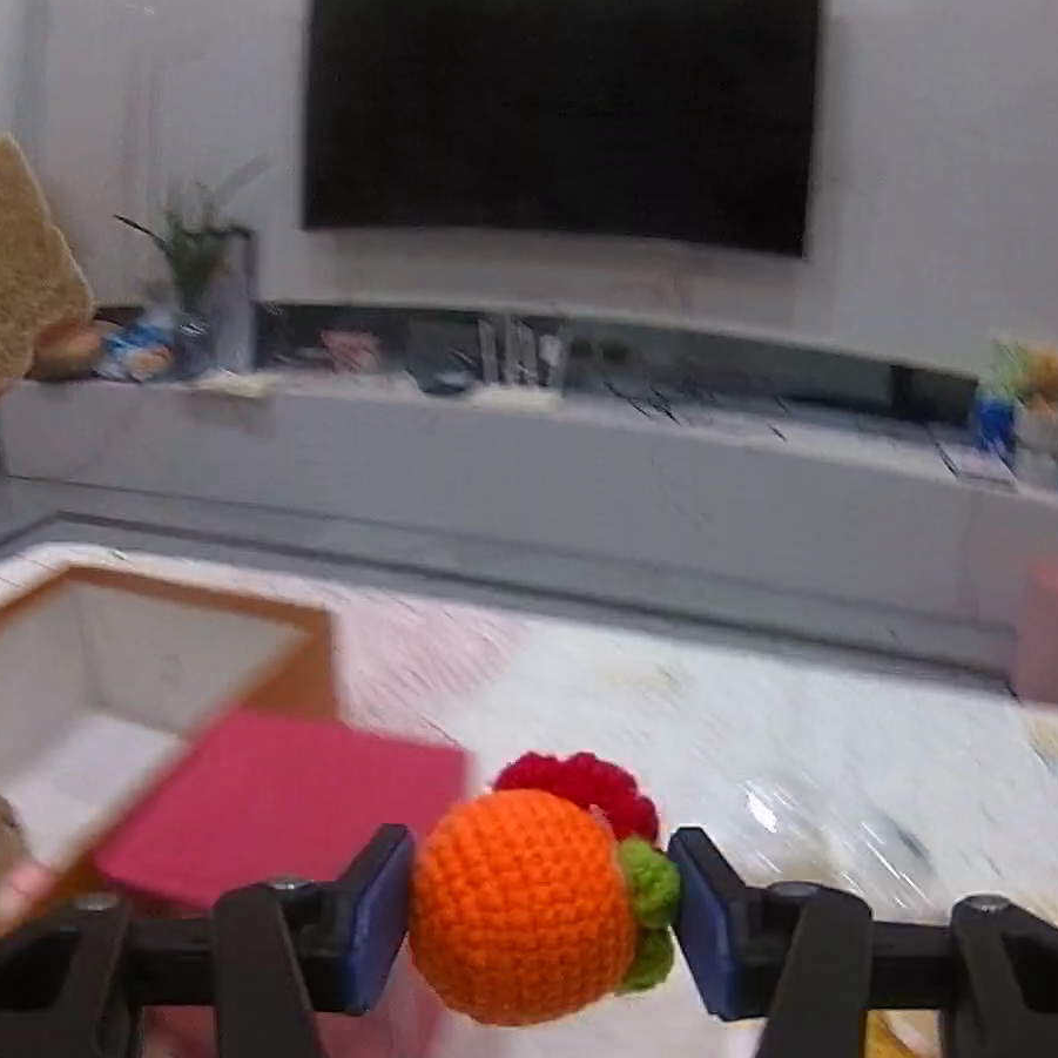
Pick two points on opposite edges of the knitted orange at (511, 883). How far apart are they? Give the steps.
Physical size ~ 3.5 cm
Edges: (492, 793), (542, 1020)
Size in the image = sqrt((542 - 492)**2 + (1020 - 793)**2) = 232 px
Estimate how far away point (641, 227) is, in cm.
170.6
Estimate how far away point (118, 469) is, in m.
2.176
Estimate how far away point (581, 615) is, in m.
1.652
